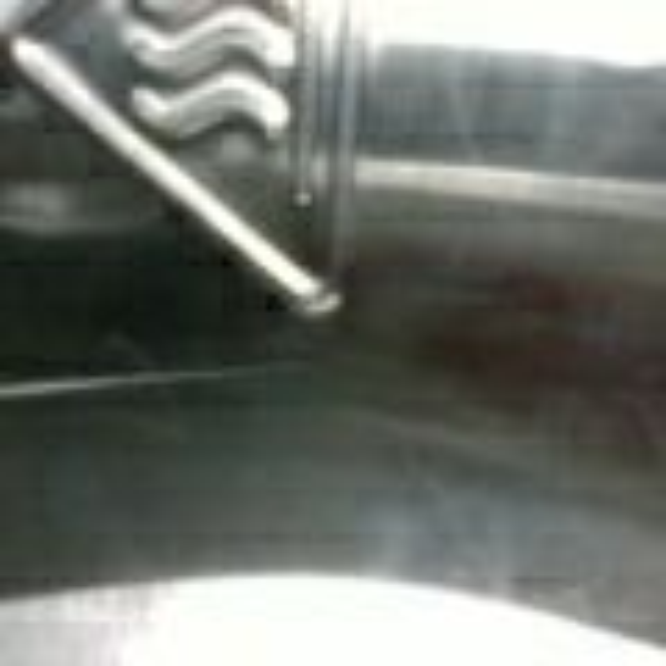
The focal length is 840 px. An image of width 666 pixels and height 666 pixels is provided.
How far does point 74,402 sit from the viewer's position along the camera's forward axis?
0.07m

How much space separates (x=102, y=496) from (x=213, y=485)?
0.037 feet

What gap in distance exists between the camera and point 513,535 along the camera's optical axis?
0.06 metres

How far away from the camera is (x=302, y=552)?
6.8 cm

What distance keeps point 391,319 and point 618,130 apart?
19mm

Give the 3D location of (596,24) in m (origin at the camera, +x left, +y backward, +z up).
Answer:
(-0.014, -0.051, 0.020)

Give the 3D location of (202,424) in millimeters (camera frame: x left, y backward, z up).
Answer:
(13, -68, -5)

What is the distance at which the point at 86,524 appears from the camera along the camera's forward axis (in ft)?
0.25

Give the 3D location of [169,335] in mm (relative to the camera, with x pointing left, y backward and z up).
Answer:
(15, -67, 2)

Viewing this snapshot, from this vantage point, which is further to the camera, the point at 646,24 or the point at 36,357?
the point at 36,357

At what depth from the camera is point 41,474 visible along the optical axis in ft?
0.25

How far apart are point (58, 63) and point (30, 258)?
1.6cm

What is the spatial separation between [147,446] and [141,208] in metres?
0.02

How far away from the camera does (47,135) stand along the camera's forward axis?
2.63 inches

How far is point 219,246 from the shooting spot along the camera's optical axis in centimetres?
6.3

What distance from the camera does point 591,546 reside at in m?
0.06

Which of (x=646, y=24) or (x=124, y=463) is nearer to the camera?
(x=646, y=24)

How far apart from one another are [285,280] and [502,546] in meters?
0.03

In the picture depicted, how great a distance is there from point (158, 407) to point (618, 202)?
0.129ft

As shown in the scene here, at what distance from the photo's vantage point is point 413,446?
62 millimetres
